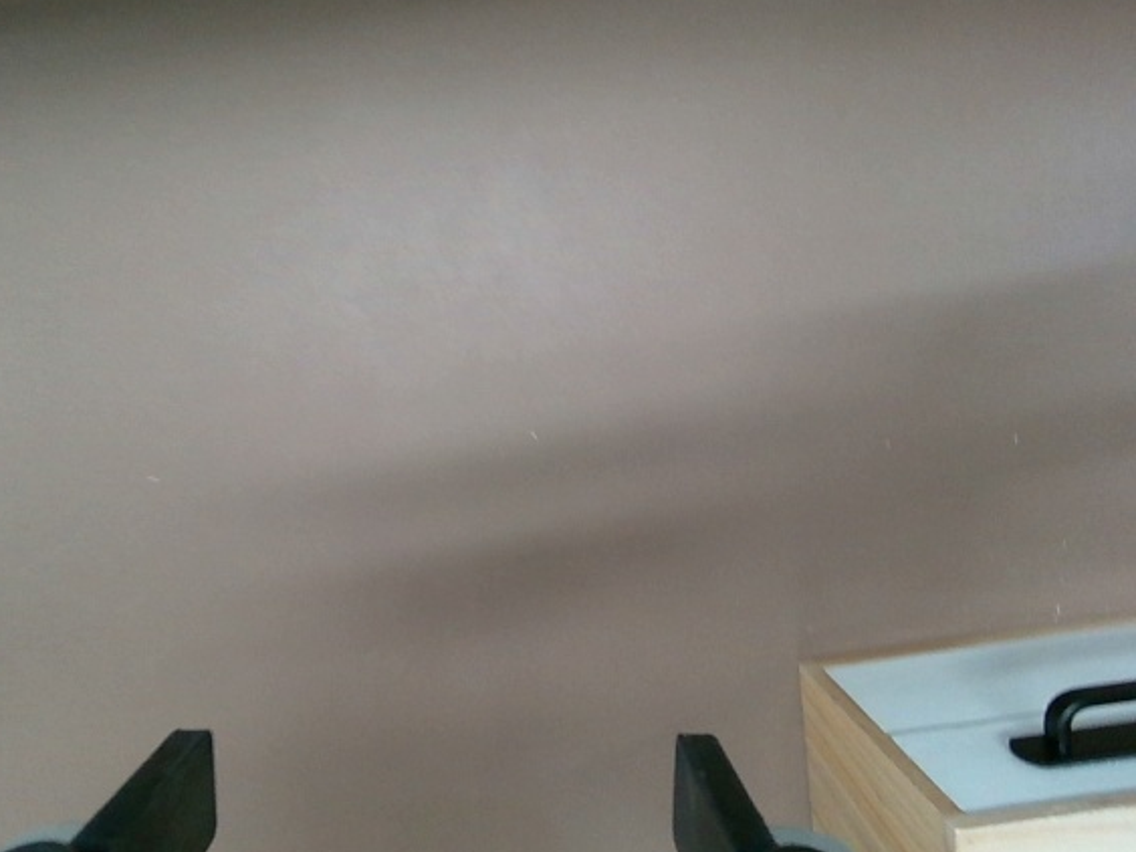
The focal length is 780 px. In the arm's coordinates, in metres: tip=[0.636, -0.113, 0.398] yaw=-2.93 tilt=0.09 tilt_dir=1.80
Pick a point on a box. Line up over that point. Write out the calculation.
Box: at (919, 780)
Spot straight below the gripper: (481, 442)
Offset right in the picture ≈ 0.243 m
Offset up in the picture ≈ -0.169 m
Picture right, in the arm's axes = (cos(yaw), sin(yaw)) = (cos(-2.93), sin(-2.93)) = (-0.978, -0.210)
Picture up, in the arm's axes = (-sin(yaw), cos(yaw)) = (0.210, -0.978)
Move = offset right · picture right + offset up · picture up = 0.243 · (-0.978, -0.210) + (-0.169) · (0.210, -0.978) = (-0.273, 0.114) m
New position = tip + move = (0.636, -0.113) + (-0.273, 0.114) = (0.363, 0.001) m
Distance to move = √((-0.273)² + 0.114²) = 0.296 m
Lined up before moving (within 0.02 m)? 0.296 ≥ 0.02, so no
